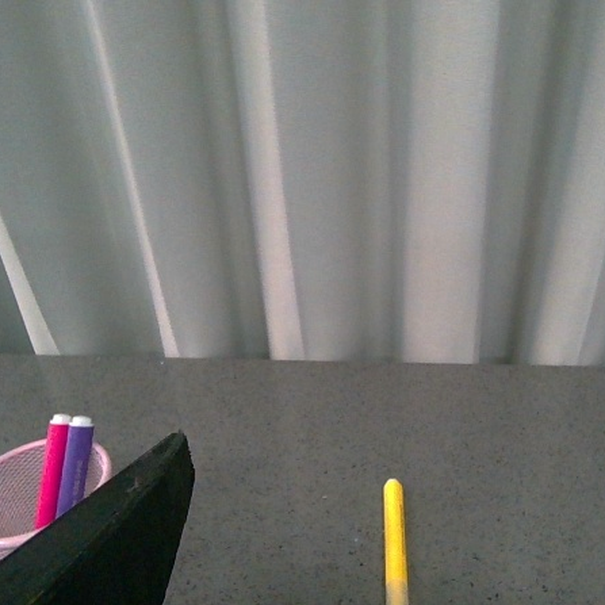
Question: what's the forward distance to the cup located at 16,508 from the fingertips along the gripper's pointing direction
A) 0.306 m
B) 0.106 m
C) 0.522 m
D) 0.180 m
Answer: D) 0.180 m

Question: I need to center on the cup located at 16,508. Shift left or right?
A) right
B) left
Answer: B) left

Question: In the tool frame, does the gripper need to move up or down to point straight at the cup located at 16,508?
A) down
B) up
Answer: A) down

